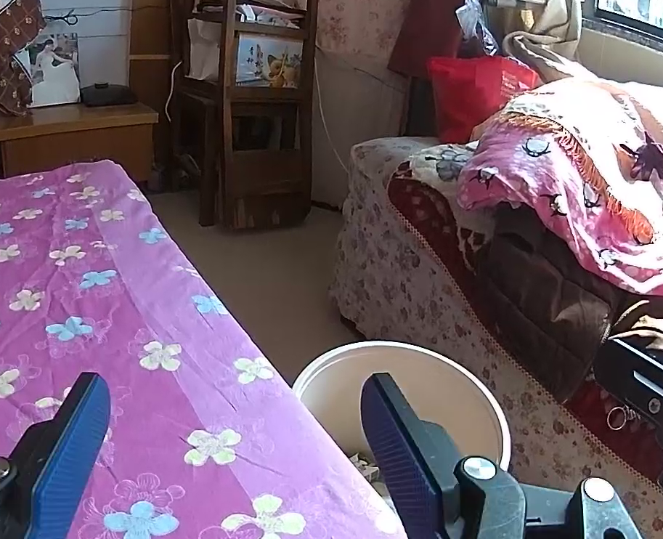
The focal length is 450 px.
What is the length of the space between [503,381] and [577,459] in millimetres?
202

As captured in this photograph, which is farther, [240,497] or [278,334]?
[278,334]

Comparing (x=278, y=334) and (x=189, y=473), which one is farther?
(x=278, y=334)

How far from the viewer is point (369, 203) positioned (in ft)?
3.27

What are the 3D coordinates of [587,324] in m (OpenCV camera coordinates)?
(0.401, 0.082, 0.602)

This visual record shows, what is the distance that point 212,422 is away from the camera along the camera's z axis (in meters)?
0.31

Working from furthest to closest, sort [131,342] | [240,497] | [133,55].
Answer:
1. [133,55]
2. [131,342]
3. [240,497]

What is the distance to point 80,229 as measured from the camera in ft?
1.71

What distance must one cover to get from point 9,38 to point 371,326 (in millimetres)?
1395

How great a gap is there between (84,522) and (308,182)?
4.960 ft

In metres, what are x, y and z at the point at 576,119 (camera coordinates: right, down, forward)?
(0.477, -0.271, 0.719)

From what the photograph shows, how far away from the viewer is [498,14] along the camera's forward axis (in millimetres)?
1370

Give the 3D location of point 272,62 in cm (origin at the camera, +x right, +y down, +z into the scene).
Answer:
(-18.0, -72.4, 143.9)

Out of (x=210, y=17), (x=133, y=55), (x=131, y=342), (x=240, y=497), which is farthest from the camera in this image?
(x=133, y=55)

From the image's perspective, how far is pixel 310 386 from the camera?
0.51 m

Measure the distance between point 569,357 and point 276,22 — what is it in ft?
4.49

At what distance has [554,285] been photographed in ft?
2.14

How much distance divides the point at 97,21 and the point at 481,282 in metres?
1.60

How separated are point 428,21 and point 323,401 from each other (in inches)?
51.48

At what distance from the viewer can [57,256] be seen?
1.496 feet

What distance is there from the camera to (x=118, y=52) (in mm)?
1456

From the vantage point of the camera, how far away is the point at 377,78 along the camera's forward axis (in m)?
1.62

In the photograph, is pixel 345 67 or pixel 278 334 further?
pixel 345 67
